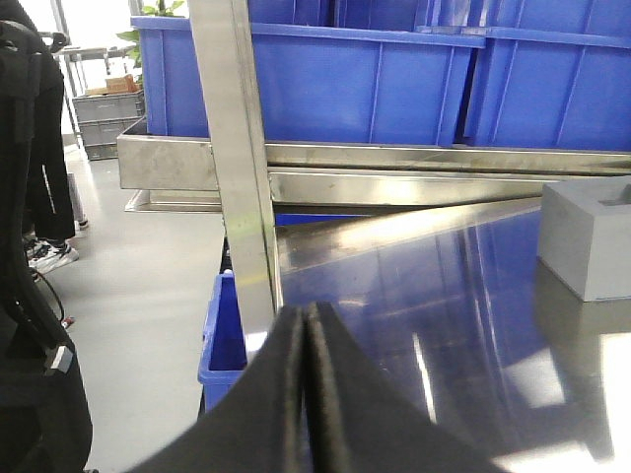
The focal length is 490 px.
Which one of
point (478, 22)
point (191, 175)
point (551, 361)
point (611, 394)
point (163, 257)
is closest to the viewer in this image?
point (611, 394)

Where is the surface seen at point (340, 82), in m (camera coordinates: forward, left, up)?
(0.676, -0.049, 0.186)

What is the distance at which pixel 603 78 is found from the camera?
0.701 meters

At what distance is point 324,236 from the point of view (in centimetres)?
58.3

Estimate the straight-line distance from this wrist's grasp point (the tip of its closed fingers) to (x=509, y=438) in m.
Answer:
0.220

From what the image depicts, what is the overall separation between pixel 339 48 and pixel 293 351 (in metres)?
0.621

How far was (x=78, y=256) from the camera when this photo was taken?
261.0 cm

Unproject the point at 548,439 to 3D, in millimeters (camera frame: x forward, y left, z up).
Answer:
(278, -138, -127)

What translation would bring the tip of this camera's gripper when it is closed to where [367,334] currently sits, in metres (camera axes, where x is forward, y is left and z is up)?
(0.263, -0.048, -0.064)

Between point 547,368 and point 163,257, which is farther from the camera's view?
point 163,257

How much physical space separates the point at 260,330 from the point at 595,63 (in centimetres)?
60.1

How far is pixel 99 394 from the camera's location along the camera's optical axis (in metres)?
1.568

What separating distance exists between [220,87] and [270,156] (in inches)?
5.06

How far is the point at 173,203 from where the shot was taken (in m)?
0.674

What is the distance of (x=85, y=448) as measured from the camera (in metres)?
0.757

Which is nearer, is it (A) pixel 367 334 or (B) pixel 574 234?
(A) pixel 367 334

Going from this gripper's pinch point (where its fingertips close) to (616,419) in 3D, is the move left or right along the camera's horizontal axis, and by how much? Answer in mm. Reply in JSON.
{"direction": "right", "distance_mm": 184}

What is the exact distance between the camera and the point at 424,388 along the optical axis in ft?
1.056

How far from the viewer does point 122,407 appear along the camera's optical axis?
4.943 feet

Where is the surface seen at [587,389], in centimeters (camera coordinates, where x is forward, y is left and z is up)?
(31.6, -18.1, -11.2)

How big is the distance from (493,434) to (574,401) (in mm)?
64

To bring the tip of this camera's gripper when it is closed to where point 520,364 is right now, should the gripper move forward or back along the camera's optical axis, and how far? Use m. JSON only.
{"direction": "forward", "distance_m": 0.221}

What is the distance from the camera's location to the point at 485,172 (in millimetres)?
684

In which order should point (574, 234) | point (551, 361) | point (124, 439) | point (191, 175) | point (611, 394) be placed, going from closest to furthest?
point (611, 394)
point (551, 361)
point (574, 234)
point (191, 175)
point (124, 439)

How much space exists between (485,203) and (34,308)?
693 mm

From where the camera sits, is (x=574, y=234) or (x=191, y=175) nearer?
(x=574, y=234)

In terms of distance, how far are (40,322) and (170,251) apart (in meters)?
1.825
